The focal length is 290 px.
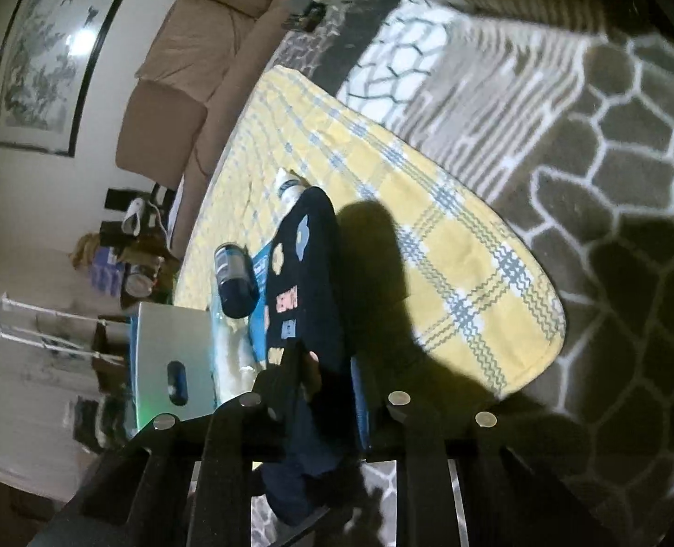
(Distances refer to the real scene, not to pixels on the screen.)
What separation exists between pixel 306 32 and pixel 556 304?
453 mm

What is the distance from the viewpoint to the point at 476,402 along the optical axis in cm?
9.9

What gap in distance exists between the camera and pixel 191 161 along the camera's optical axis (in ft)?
3.633

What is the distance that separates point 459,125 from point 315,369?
0.459 feet

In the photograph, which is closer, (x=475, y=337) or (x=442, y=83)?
(x=475, y=337)

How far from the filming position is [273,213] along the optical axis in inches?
10.91

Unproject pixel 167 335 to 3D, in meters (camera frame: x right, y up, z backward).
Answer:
(-0.222, -0.084, -0.323)

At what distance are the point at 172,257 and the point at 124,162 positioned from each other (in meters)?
0.773

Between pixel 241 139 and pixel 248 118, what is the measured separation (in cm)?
4.1

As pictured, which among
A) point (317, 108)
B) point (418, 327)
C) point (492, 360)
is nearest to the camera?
point (492, 360)

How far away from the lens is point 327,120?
8.97 inches

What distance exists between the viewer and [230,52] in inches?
38.44

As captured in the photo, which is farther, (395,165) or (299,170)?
(299,170)

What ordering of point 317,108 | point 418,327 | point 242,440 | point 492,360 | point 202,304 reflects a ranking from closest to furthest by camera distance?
point 242,440 < point 492,360 < point 418,327 < point 317,108 < point 202,304

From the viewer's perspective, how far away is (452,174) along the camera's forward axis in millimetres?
128

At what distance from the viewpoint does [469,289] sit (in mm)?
113

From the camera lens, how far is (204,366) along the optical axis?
325mm

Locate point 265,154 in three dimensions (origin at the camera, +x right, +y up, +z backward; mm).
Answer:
(-90, 152, -333)

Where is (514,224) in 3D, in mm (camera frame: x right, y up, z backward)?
(74, 20, -101)

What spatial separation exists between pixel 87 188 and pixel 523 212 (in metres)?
2.301

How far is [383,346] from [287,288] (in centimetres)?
6.7

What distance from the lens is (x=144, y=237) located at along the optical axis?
4.025ft

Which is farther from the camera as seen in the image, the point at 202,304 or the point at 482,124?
the point at 202,304
